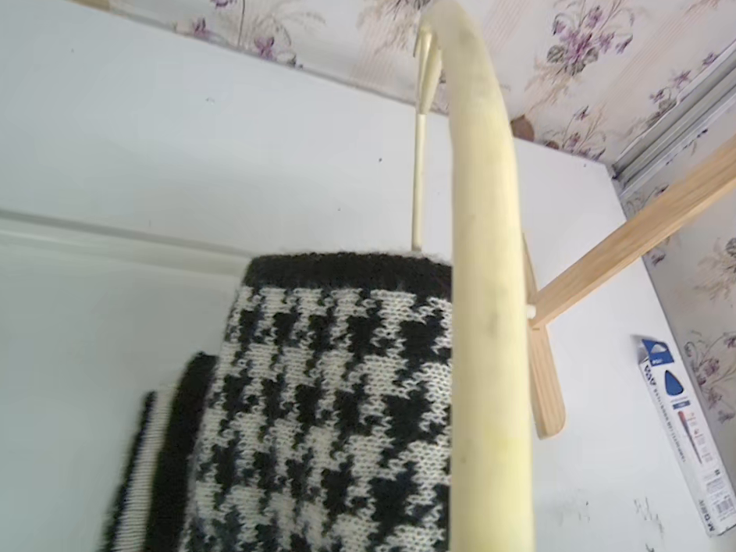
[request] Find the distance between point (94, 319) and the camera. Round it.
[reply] roughly 37 centimeters
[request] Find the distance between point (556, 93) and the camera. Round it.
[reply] roughly 65 centimeters
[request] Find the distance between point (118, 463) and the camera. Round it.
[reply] roughly 33 centimeters
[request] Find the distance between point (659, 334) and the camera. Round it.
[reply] roughly 58 centimeters
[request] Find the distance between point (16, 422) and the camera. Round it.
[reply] roughly 33 centimeters
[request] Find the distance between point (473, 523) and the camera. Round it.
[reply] roughly 7 centimeters
